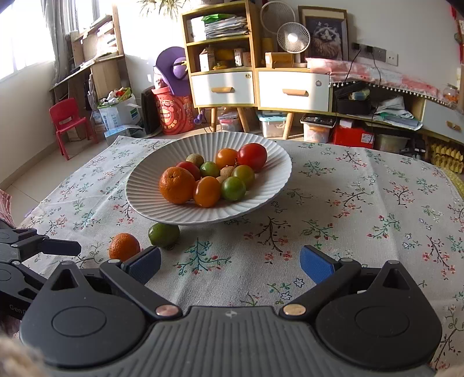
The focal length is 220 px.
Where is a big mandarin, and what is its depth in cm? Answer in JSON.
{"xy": [176, 185], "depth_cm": 22.1}
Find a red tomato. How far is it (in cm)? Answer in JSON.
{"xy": [252, 155], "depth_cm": 25.3}
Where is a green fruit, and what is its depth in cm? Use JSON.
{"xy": [161, 235], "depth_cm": 20.6}
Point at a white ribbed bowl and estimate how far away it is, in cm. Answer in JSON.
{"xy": [145, 199], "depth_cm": 23.4}
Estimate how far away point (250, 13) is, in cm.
76.4
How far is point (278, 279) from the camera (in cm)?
17.1
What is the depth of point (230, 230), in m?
0.220
